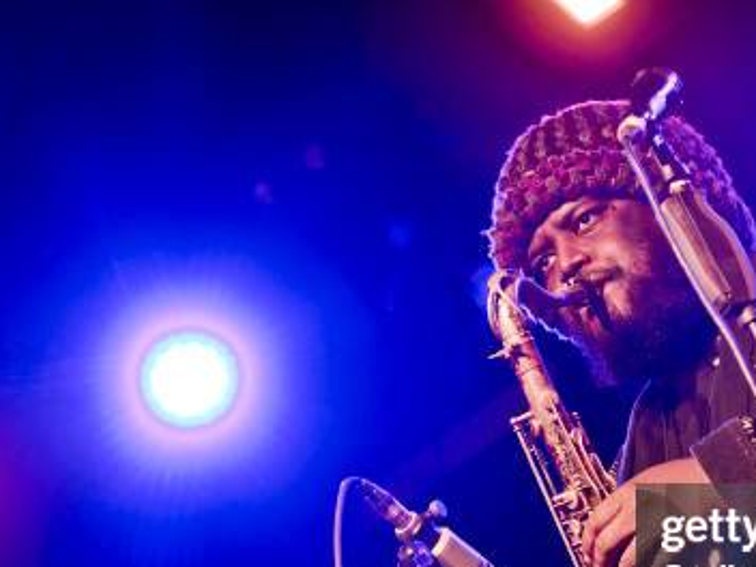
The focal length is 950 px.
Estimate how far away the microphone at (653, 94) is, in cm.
217.2
